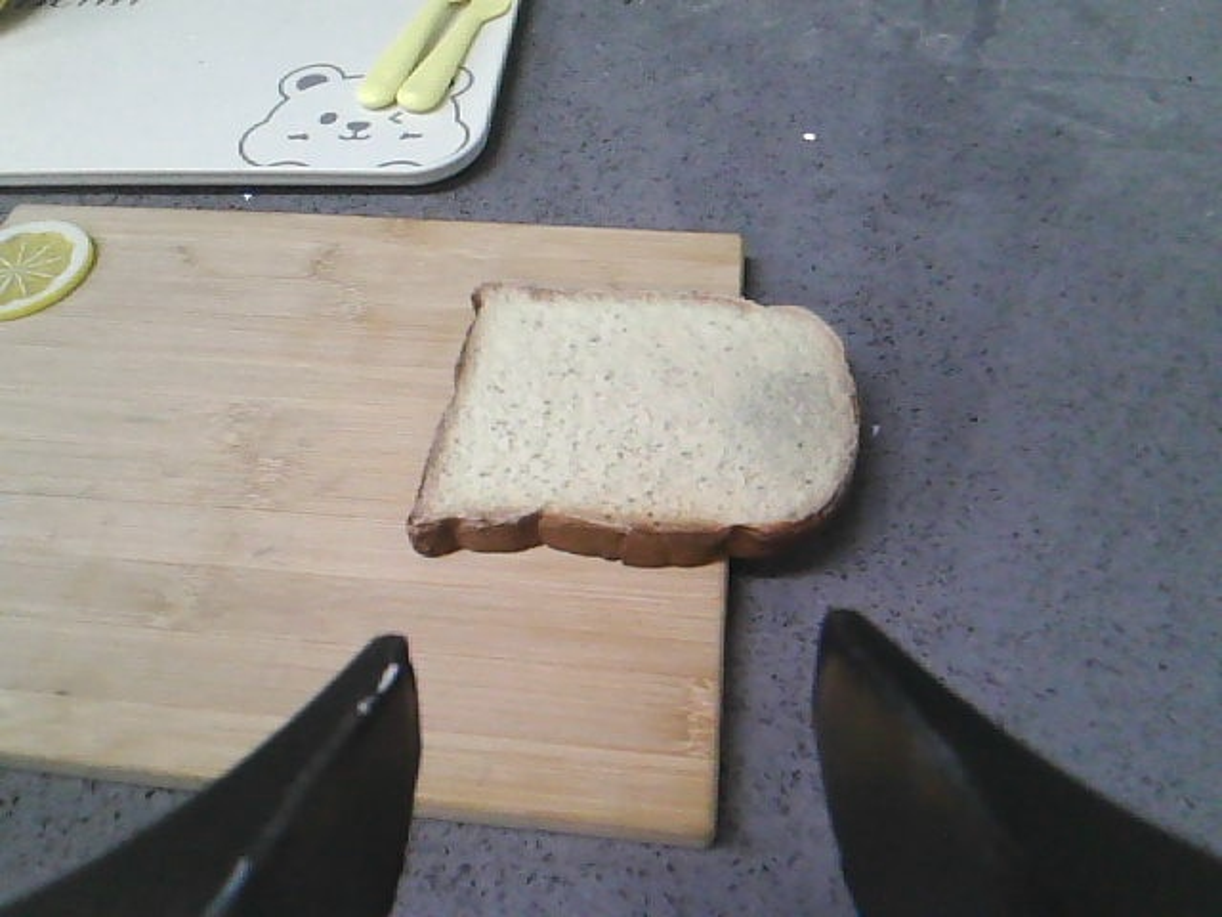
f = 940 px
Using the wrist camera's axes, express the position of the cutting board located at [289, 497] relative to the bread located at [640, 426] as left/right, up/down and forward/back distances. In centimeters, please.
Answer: 11.9 left, 2.4 down, 1.0 forward
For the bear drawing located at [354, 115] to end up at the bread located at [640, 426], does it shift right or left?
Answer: right
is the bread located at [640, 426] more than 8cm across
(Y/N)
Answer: Y
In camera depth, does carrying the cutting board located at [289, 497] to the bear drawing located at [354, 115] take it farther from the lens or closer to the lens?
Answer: farther
